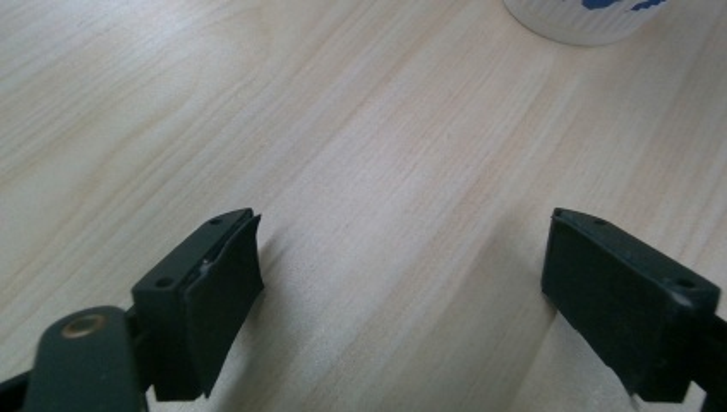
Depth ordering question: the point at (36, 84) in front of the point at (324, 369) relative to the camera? nope
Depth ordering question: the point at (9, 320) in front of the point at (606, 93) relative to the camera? yep
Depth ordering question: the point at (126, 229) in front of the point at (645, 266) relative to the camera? nope
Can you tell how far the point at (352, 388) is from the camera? about 9.3 centimeters
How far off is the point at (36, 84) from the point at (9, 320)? about 8.4 centimeters
